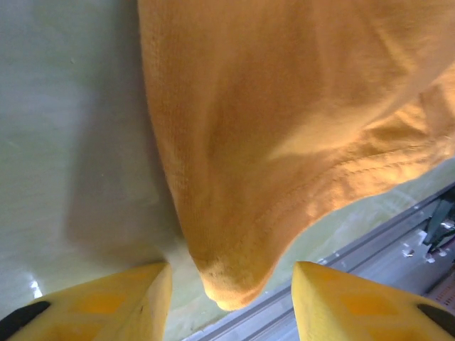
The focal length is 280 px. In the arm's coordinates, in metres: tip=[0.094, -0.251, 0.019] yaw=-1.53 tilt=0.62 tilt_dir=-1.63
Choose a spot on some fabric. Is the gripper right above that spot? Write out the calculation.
Fabric: pixel (294, 108)
Spot straight below the gripper: (230, 257)
Gap right in the picture: about 0.022 m
Gap up in the picture: about 0.048 m
Picture right, in the arm's axes = (cos(yaw), sin(yaw)) = (cos(-1.53), sin(-1.53)) = (0.041, -0.999)
Picture up, in the arm's axes = (-sin(yaw), cos(yaw)) = (0.999, 0.041)
Move = gap right * picture right + gap up * picture up = 0.022 * (0.041, -0.999) + 0.048 * (0.999, 0.041) = (0.049, -0.020) m
Goal = tip + move = (0.094, -0.251) + (0.049, -0.020) = (0.143, -0.271) m
Distance to move = sqrt(0.049^2 + (-0.020)^2) = 0.053 m
Lined up (within 0.02 m)? 0.053 >= 0.02, so no
